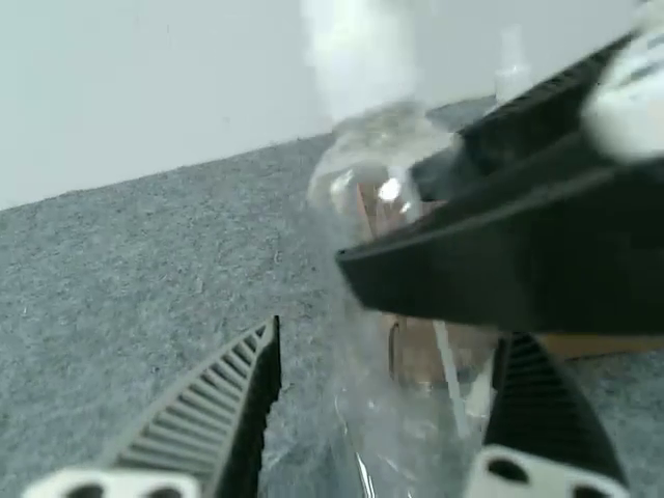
Looking from the camera, how much further away is the spot at column 292, row 233 than the spot at column 579, row 271?
(A) 13.7 centimeters
(B) 27.4 centimeters
B
Seen from the camera, which is farther off, the spot at column 208, row 136 or the spot at column 280, row 221?
(A) the spot at column 208, row 136
(B) the spot at column 280, row 221
A
Tell me the distance from the camera to the spot at column 301, row 328.
(A) 45.7 centimeters
(B) 76.7 centimeters
(C) 27.3 centimeters
(D) 128.8 centimeters
C
For this image, is the spot at column 562, row 454 less than 5 centimeters away from the camera?
(A) No
(B) Yes
A
How far is the spot at column 270, row 277 from me, looking through this camera?
(A) 30.4 centimeters
(B) 18.5 centimeters
A
